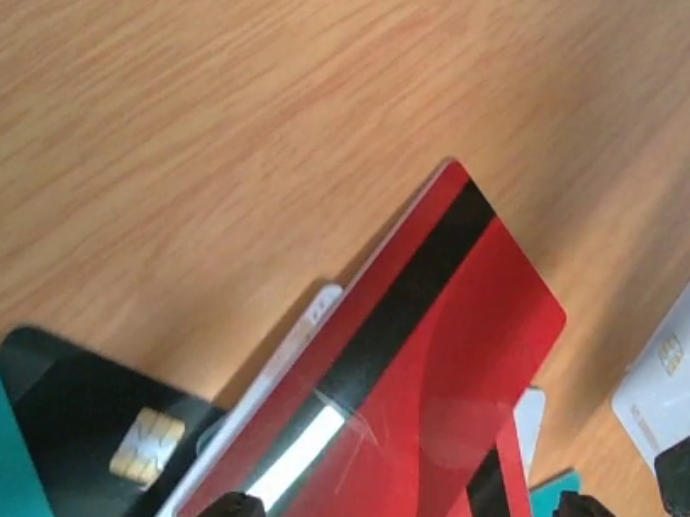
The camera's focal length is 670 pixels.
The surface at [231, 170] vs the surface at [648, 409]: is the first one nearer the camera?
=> yes
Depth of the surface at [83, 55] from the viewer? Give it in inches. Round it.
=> In camera coordinates, the surface at [83, 55] has a depth of 4 inches.
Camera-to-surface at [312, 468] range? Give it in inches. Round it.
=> The camera sees the surface at [312, 468] at a depth of 5 inches.
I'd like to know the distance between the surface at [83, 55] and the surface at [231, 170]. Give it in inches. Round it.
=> The surface at [231, 170] lies at a distance from the surface at [83, 55] of about 1 inch.
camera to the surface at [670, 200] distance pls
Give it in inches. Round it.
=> The camera is separated from the surface at [670, 200] by 7 inches.
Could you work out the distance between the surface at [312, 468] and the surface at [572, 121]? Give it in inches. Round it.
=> A straight line from the surface at [312, 468] to the surface at [572, 121] would be 4 inches long.
